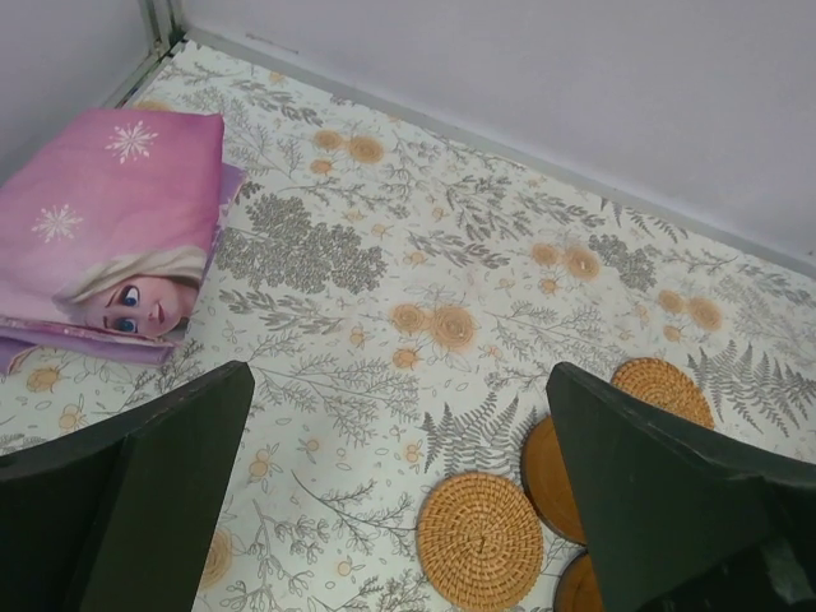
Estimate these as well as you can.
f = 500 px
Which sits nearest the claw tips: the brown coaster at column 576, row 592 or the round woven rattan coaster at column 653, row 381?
The brown coaster.
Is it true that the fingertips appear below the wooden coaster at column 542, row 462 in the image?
No.
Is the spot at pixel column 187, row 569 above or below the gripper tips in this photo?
Below.
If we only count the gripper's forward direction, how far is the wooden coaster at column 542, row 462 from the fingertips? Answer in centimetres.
8.3 centimetres.
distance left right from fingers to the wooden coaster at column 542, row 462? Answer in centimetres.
Right by 11.1 centimetres.
